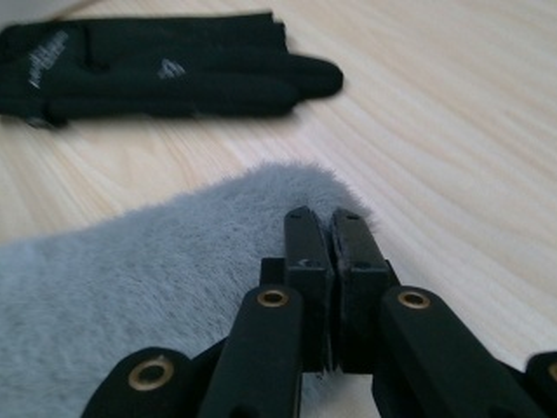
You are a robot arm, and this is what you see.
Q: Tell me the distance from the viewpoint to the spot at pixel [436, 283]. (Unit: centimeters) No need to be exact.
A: 17 centimeters
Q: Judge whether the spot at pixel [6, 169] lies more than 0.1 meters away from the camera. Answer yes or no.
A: Yes
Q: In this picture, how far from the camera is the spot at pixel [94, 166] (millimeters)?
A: 213 millimeters
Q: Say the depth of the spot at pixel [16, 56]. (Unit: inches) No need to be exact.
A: 9 inches
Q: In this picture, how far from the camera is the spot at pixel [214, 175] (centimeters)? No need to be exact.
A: 20 centimeters
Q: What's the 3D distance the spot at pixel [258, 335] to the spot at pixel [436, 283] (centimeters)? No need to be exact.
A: 13 centimeters
